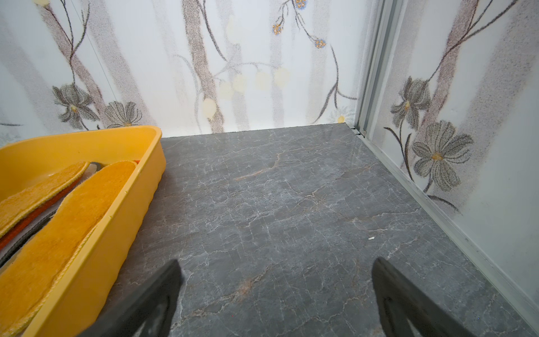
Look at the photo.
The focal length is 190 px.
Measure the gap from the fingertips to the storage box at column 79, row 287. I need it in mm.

170mm.

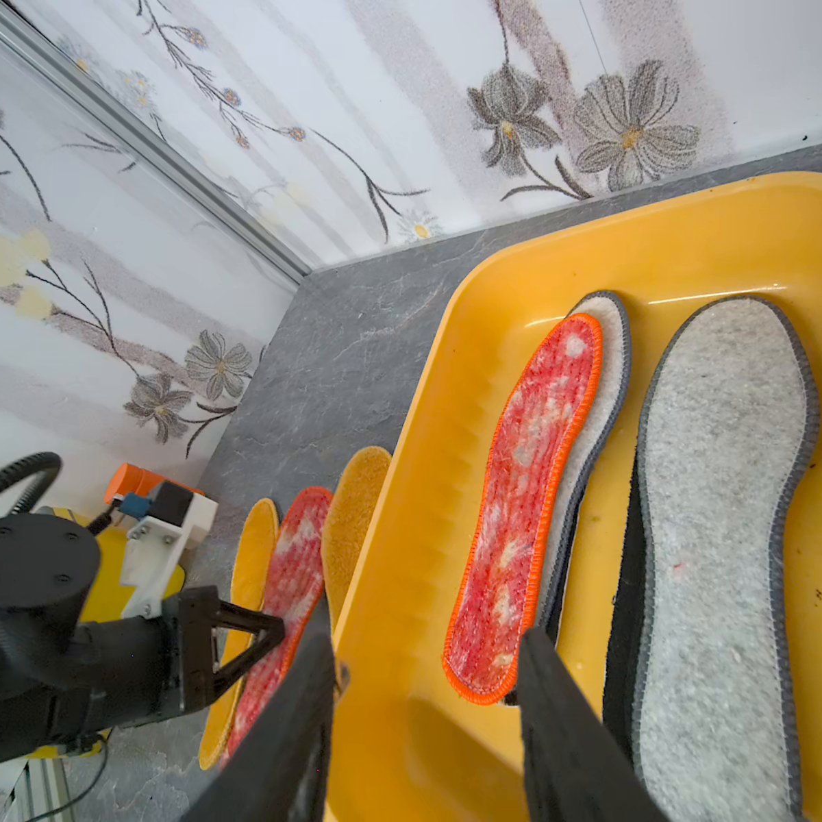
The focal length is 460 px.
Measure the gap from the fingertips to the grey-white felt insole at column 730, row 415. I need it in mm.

231mm.

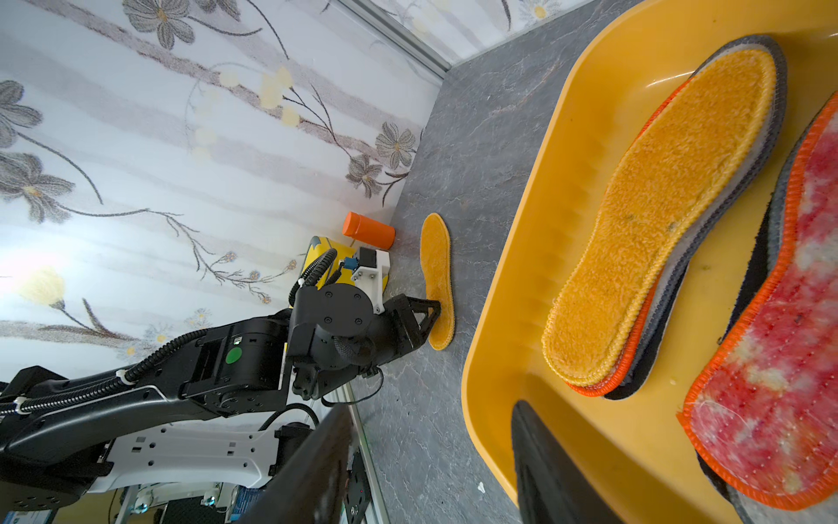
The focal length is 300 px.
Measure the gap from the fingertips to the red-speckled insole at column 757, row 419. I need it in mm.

181mm.

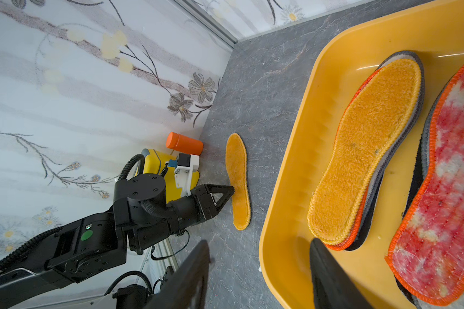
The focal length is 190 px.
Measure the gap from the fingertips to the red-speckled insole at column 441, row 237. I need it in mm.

194mm.

